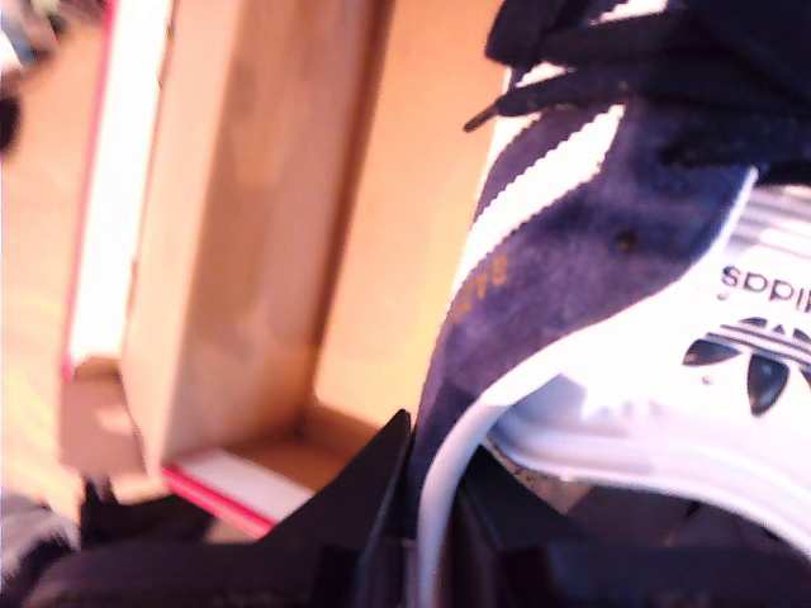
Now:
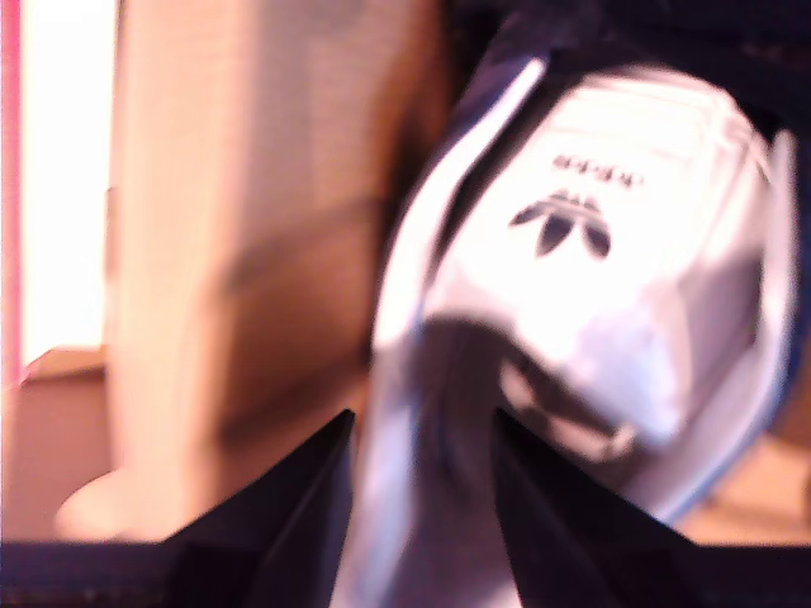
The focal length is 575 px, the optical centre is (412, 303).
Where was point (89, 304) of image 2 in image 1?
[112, 328]
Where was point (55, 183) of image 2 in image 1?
[101, 254]
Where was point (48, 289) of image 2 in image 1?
[89, 317]
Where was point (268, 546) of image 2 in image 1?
on the gripper
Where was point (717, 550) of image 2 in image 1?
on the gripper
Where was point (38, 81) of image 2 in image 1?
[99, 199]
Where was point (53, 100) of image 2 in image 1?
[106, 209]
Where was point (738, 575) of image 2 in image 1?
on the gripper
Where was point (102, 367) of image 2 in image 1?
[116, 368]
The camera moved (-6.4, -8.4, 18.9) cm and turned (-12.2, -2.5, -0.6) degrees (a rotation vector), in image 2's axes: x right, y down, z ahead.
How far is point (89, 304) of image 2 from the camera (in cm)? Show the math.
Same point in image 1: (112, 328)
Lens distortion: small
Without the rotation = (112, 328) rotated by (12.2, 2.5, 0.6) degrees = (140, 202)
Parallax in y = 202 − 304 = -102 px
Pixels from centre = 202 − 303 = -101 px
Depth = (focal length × move down − pixels from centre × move ahead) ÷ parallax = (575 × (-8.4) − (-101) × 18.9) ÷ (-102) = (-4830 − (-1908.9)) ÷ (-102) = -2921.1 ÷ (-102) = 28.6 cm
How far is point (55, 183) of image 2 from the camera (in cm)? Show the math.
Same point in image 1: (101, 254)
Lens distortion: small
Without the rotation = (101, 254) rotated by (12.2, 2.5, 0.6) degrees = (122, 126)
Parallax in x = 122 − 55 = 67 px
Pixels from centre = 122 − 412 = -290 px
Depth = (focal length × move right − pixels from centre × move ahead) ÷ parallax = (575 × (-6.4) − (-290) × 18.9) ÷ 67 = (-3680 − (-5481)) ÷ 67 = 1801 ÷ 67 = 26.9 cm
